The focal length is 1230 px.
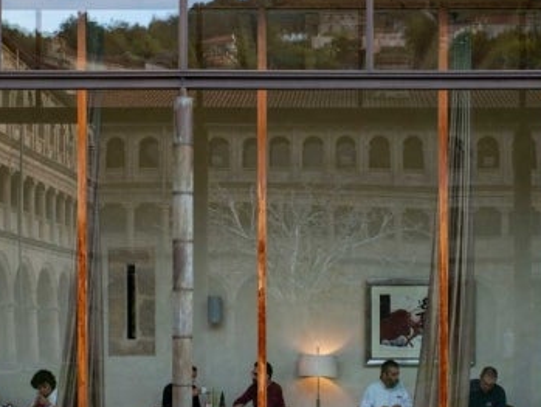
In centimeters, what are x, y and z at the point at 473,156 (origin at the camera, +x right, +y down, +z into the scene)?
(219, -51, 1328)

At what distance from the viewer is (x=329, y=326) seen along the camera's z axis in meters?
14.0

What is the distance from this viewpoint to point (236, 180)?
13587mm

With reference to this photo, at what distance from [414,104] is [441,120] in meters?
0.33

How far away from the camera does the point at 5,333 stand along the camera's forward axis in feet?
44.5

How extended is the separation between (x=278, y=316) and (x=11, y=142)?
11.4 ft

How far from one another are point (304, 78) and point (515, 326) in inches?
143

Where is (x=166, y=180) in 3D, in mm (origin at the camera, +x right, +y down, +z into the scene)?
(-1141, -248, 13539)

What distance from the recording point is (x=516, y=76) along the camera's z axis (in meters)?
12.5

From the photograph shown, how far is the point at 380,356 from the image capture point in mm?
13964

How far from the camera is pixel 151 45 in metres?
12.8

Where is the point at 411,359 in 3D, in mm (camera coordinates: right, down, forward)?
(1544, 1703, 13580)

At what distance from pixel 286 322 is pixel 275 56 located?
9.96 ft

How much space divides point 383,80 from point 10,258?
450 centimetres

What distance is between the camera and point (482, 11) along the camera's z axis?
12.7 m

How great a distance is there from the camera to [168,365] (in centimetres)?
1379

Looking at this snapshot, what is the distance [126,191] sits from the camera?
13316mm

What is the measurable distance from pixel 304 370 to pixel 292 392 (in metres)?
0.28
